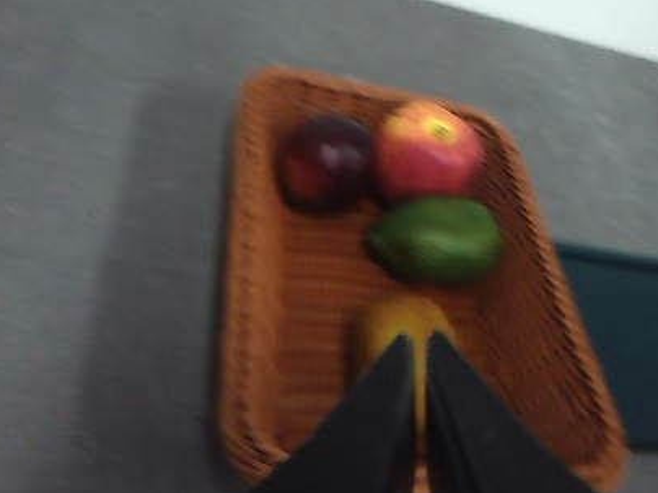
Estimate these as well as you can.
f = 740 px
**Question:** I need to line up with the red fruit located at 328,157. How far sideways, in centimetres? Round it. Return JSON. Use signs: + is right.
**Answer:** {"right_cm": -6}

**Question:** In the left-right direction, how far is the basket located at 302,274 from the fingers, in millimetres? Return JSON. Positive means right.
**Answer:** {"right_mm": -71}

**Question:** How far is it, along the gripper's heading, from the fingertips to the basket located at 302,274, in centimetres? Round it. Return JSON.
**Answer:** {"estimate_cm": 28}

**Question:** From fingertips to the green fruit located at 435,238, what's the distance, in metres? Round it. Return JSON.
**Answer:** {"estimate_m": 0.31}

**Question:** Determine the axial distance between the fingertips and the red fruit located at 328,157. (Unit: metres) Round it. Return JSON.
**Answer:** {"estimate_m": 0.32}

